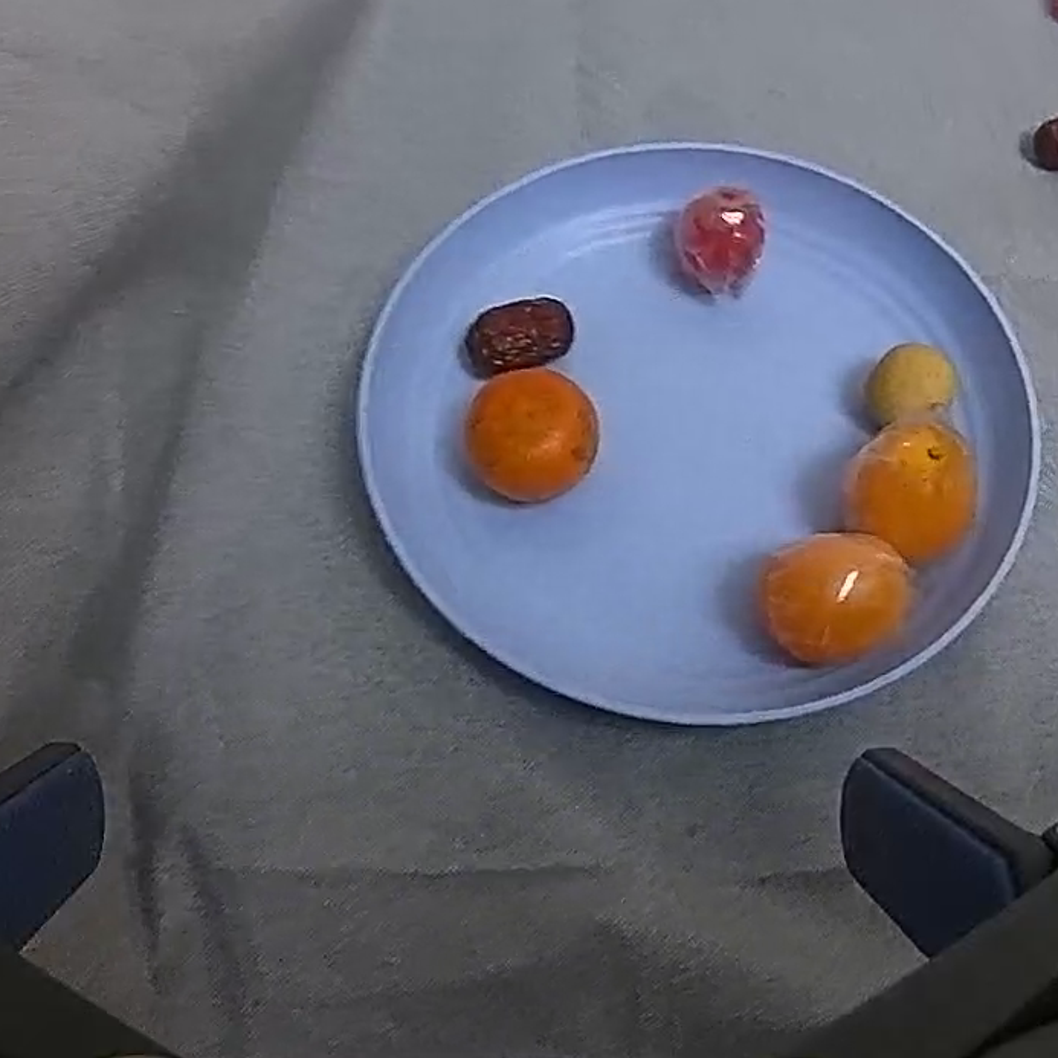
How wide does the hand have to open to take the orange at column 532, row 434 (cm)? Approximately 3.8 cm.
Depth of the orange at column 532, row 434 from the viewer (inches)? I'd estimate 12.3 in.
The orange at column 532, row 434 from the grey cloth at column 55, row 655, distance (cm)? Close to 14.1 cm.
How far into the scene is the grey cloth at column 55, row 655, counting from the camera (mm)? About 240 mm.
